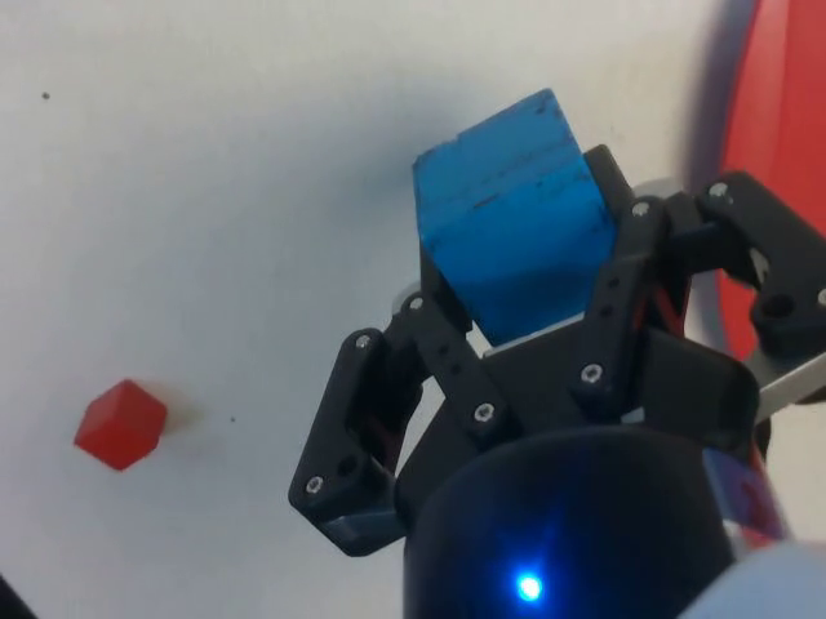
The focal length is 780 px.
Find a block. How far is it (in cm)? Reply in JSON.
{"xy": [121, 426], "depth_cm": 38.2}
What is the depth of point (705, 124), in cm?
33.6
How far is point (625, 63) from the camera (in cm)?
31.9
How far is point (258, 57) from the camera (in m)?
0.309
